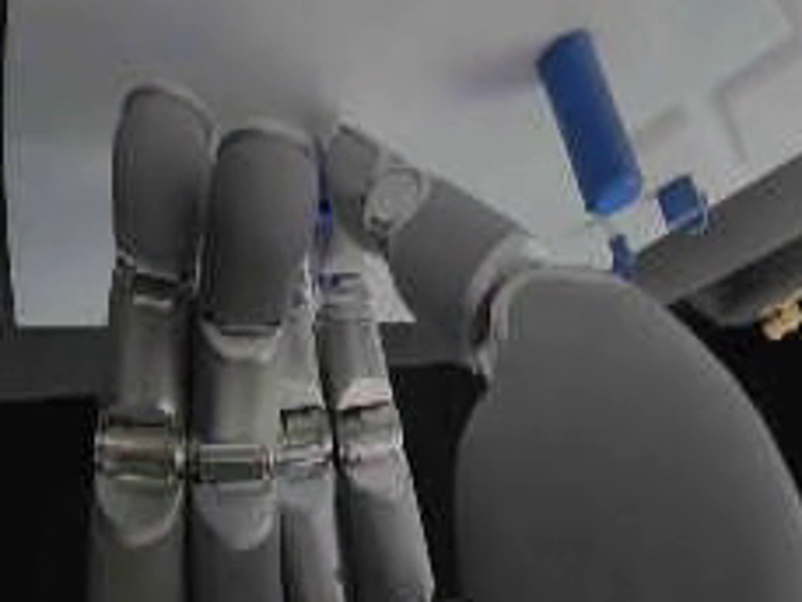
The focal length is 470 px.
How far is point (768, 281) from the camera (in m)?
1.163
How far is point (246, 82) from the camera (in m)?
0.109
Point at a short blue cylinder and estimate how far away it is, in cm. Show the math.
Position in the image: (600, 148)
Edge pixels: (560, 36), (619, 208)
Size in pixels = √((619 - 560)² + (208 - 36)²) = 182 px
True size ≈ 4.3 cm
Distance = focal length × true size / size in pixels = 470 × 4.3 / 182 = 11.1 cm
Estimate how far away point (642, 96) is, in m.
0.163
